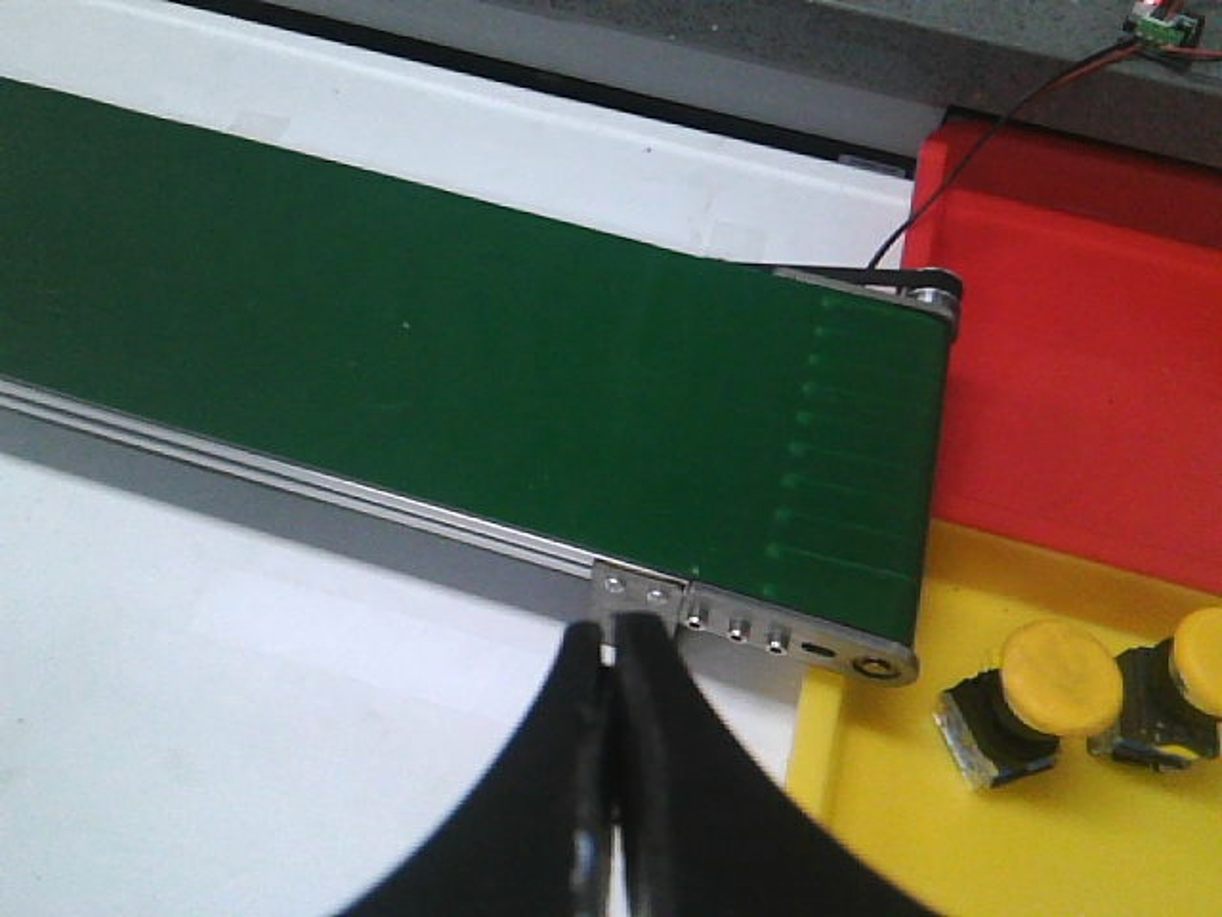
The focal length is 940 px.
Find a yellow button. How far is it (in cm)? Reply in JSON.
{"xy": [1062, 686], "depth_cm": 30.3}
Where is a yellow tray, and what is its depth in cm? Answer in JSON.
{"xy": [1093, 835], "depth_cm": 34.8}
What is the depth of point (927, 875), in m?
0.34
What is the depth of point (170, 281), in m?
0.38
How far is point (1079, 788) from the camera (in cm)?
35.8
